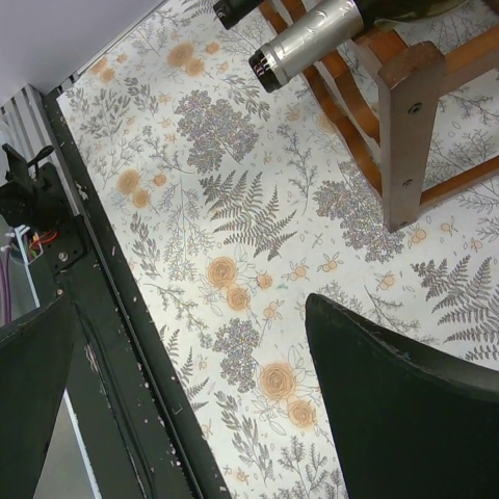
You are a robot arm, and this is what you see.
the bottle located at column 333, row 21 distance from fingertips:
20.4 centimetres
